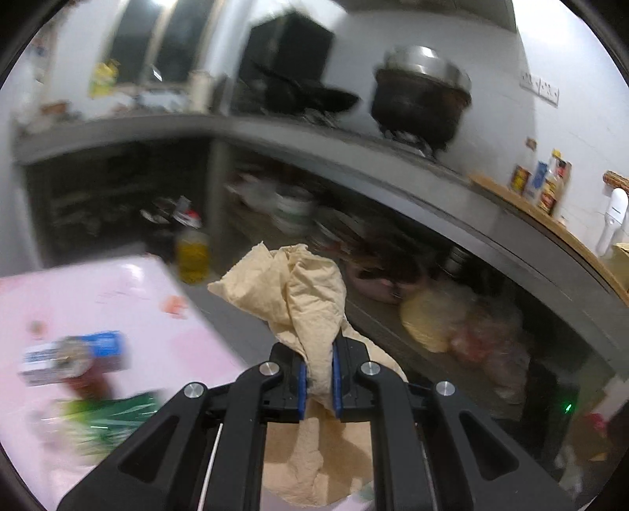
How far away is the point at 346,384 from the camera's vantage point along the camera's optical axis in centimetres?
7.1

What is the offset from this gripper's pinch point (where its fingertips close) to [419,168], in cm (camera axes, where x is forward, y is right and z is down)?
(24.3, 18.4, -20.4)

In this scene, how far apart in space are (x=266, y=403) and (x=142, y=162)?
1474mm

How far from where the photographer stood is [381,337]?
62.5 cm

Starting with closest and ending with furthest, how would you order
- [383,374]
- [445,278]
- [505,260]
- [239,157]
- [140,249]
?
1. [383,374]
2. [505,260]
3. [445,278]
4. [239,157]
5. [140,249]

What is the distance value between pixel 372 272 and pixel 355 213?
1.279 feet

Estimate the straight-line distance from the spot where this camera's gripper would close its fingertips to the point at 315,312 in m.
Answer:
0.048

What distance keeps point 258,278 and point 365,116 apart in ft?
3.808

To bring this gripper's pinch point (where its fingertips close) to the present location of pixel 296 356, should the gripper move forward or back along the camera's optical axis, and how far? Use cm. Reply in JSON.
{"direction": "back", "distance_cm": 5.0}

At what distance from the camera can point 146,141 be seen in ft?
3.102

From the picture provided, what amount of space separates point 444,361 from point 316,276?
0.612 metres

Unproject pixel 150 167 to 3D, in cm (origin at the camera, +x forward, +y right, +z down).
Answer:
(106.1, -93.8, -55.3)

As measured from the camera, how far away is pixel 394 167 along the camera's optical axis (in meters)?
0.405

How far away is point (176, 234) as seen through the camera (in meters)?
1.012

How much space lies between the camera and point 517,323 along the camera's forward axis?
1.376 feet

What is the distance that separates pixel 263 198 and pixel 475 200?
32.69 inches

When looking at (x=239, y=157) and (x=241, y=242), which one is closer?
(x=239, y=157)

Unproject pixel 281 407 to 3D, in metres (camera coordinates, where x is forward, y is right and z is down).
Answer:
(0.062, -0.010, 0.042)

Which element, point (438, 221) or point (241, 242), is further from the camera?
point (241, 242)

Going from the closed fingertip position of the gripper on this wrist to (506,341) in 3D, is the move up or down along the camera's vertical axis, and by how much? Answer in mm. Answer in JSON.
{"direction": "down", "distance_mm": 148}

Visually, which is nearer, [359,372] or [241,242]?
[359,372]

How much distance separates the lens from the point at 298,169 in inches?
46.13

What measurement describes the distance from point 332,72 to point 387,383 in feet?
4.639

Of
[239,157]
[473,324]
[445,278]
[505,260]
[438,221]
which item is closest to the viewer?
[505,260]

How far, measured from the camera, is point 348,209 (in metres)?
1.089

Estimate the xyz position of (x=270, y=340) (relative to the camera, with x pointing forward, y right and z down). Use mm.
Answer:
(939, -180, 308)

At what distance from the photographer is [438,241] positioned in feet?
2.677
